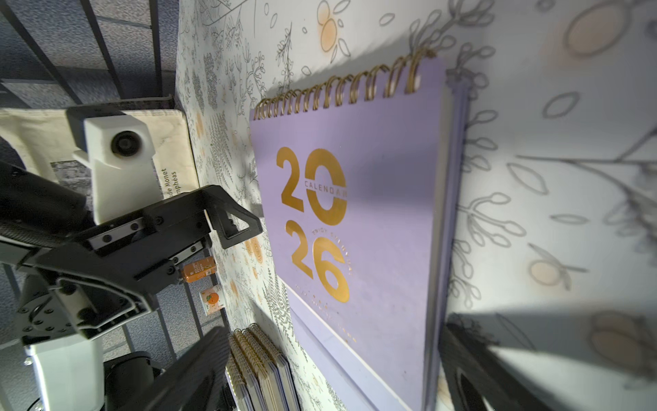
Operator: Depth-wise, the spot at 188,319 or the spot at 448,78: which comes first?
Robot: spot at 448,78
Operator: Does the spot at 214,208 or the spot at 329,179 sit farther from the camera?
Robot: spot at 214,208
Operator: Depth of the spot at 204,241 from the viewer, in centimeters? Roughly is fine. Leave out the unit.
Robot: 25
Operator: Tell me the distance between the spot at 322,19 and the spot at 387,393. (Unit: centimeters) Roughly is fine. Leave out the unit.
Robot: 18
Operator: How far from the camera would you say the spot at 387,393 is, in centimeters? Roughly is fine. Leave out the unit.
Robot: 13
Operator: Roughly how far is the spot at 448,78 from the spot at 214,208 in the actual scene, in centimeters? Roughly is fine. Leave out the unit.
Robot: 23
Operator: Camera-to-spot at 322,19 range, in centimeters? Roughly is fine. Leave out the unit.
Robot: 11
